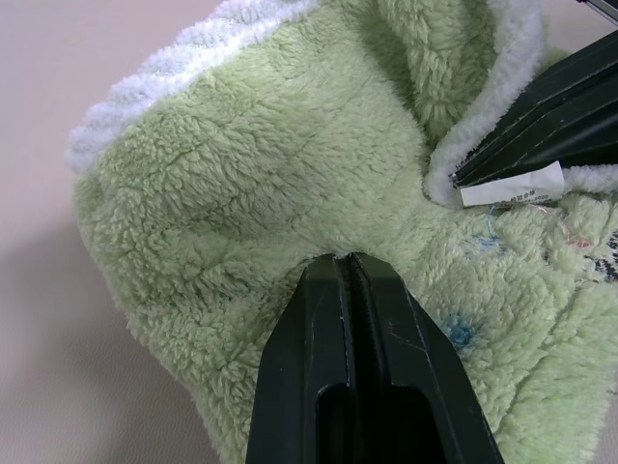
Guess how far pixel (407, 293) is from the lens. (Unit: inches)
3 in.
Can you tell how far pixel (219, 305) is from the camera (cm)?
8 cm.
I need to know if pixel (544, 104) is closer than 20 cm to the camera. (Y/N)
Y.
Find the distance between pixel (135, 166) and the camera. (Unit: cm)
8 cm.
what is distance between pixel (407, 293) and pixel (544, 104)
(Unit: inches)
3 in.
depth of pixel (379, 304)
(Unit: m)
0.07 m.
